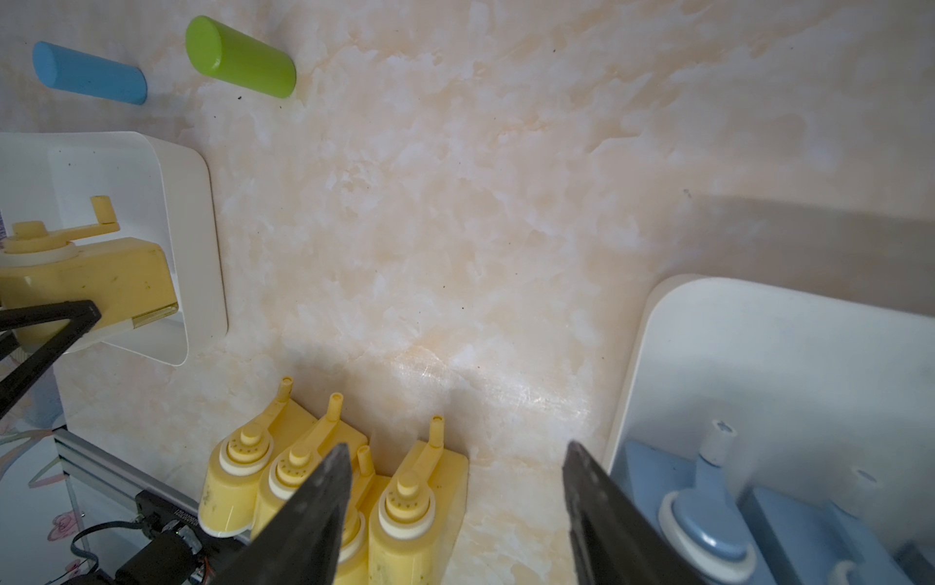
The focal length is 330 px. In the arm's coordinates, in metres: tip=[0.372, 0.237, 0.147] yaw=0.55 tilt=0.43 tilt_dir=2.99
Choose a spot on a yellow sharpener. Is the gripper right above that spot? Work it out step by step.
Yellow sharpener: at (241, 456)
Spot straight below the gripper: (525, 323)
Gap right in the image: about -0.190 m
Gap up in the image: about -0.095 m
Image right, in the arm's axes = (cos(yaw), sin(yaw)) = (cos(0.55), sin(0.55)) = (0.853, 0.523)
Image up, in the arm's axes = (-sin(yaw), cos(yaw)) = (-0.523, 0.853)
Move = gap right * image right + gap up * image up = -0.190 * (0.853, 0.523) + (-0.095) * (-0.523, 0.853) = (-0.112, -0.180) m
New position = tip + move = (0.372, 0.237) + (-0.112, -0.180) = (0.260, 0.057) m
Length of the move = sqrt((-0.112)^2 + (-0.180)^2) = 0.212 m
Lined up (within 0.02 m)? 0.212 >= 0.02, so no
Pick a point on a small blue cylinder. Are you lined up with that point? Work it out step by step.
Small blue cylinder: at (118, 82)
Spot straight below the gripper: (525, 323)
Gap right in the image: about -0.342 m
Gap up in the image: about 0.167 m
Image right, in the arm's axes = (cos(yaw), sin(yaw)) = (cos(0.55), sin(0.55)) = (0.853, 0.523)
Image up, in the arm's axes = (-sin(yaw), cos(yaw)) = (-0.523, 0.853)
Move = gap right * image right + gap up * image up = -0.342 * (0.853, 0.523) + 0.167 * (-0.523, 0.853) = (-0.379, -0.036) m
New position = tip + move = (0.372, 0.237) + (-0.379, -0.036) = (-0.007, 0.201) m
Length of the move = sqrt((-0.379)^2 + (-0.036)^2) = 0.381 m
Lined up (within 0.02 m)? 0.381 >= 0.02, so no
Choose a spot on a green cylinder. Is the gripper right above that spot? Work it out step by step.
Green cylinder: at (229, 55)
Spot straight below the gripper: (525, 323)
Gap right in the image: about -0.173 m
Gap up in the image: about 0.152 m
Image right, in the arm's axes = (cos(yaw), sin(yaw)) = (cos(0.55), sin(0.55)) = (0.853, 0.523)
Image up, in the arm's axes = (-sin(yaw), cos(yaw)) = (-0.523, 0.853)
Move = gap right * image right + gap up * image up = -0.173 * (0.853, 0.523) + 0.152 * (-0.523, 0.853) = (-0.227, 0.039) m
New position = tip + move = (0.372, 0.237) + (-0.227, 0.039) = (0.145, 0.276) m
Length of the move = sqrt((-0.227)^2 + 0.039^2) = 0.230 m
Lined up (within 0.02 m)? 0.230 >= 0.02, so no
